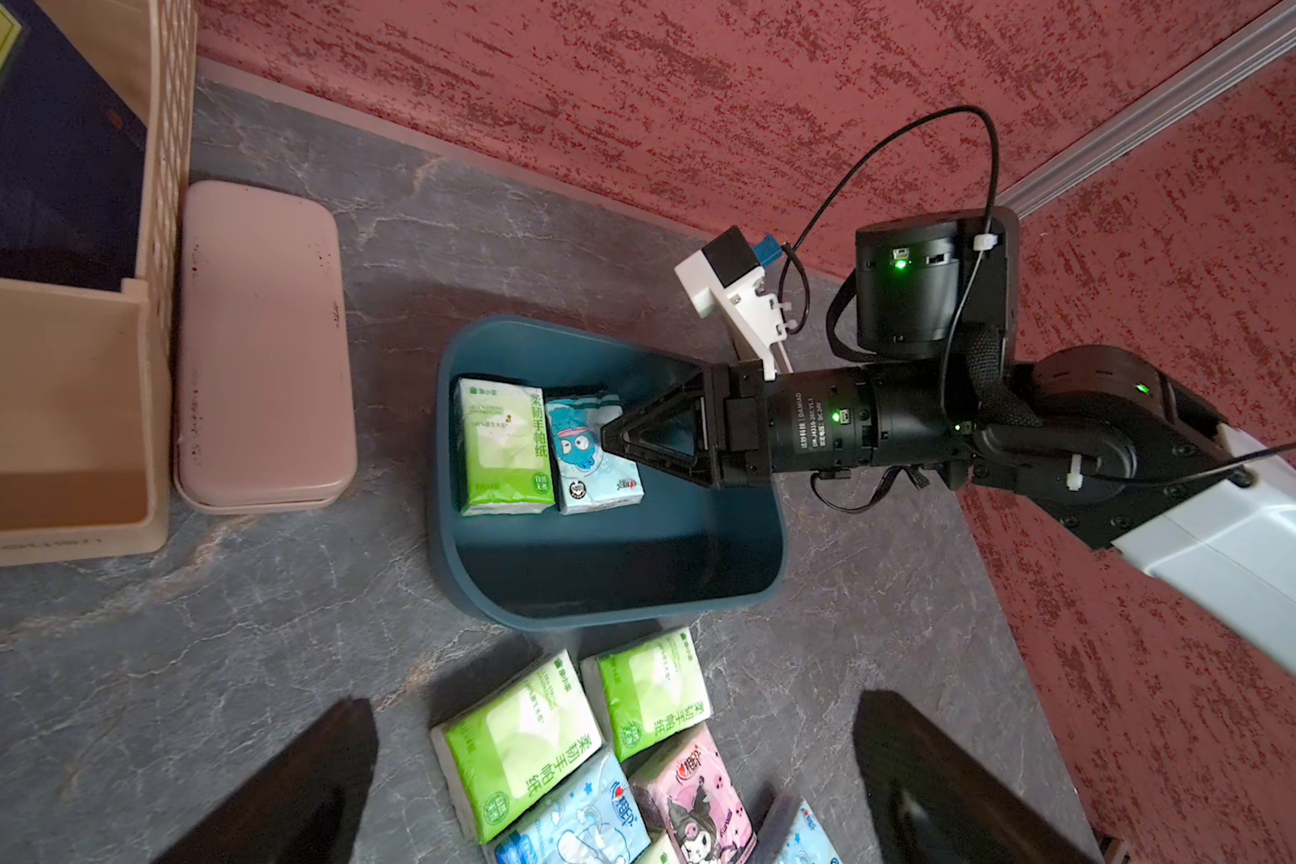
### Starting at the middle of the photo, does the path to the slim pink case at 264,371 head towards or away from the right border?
away from

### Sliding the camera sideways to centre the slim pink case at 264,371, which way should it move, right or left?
left

